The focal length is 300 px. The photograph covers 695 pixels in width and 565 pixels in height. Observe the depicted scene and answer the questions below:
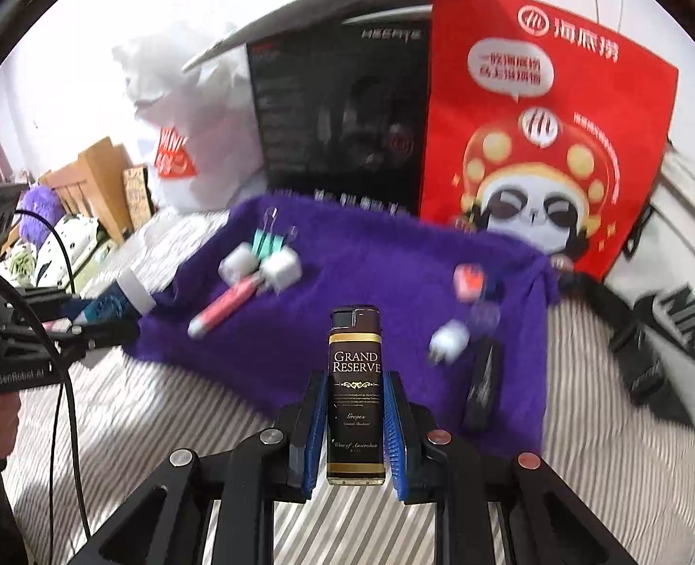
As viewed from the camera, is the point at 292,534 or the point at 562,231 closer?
the point at 292,534

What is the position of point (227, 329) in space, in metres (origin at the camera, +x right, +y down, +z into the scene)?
(-0.108, 0.040, 0.249)

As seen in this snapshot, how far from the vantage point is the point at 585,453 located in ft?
0.47

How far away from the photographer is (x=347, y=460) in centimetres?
9.9

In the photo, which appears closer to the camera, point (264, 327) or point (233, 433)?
point (233, 433)

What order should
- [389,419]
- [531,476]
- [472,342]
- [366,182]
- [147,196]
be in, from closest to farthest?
[531,476] < [389,419] < [472,342] < [366,182] < [147,196]

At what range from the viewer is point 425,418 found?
86 mm

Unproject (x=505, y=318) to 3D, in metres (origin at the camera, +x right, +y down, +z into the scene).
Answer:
(0.140, 0.030, 0.235)

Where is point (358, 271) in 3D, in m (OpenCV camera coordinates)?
(0.010, -0.011, 0.287)

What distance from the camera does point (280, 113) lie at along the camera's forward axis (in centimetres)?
30.6

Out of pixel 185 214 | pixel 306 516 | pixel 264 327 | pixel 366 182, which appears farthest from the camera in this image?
pixel 185 214

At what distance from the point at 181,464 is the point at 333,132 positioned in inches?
12.72

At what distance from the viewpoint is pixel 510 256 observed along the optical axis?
0.25 meters

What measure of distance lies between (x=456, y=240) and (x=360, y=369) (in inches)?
7.75

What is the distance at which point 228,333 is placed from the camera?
24.6 centimetres

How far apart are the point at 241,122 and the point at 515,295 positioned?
369mm

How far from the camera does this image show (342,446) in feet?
0.33

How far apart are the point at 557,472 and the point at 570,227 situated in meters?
0.22

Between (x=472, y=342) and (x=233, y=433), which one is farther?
(x=472, y=342)

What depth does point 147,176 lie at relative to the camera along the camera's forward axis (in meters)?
0.63

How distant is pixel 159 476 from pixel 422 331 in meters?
0.21

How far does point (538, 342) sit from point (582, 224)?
13.8cm

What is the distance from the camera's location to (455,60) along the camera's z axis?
18.6cm
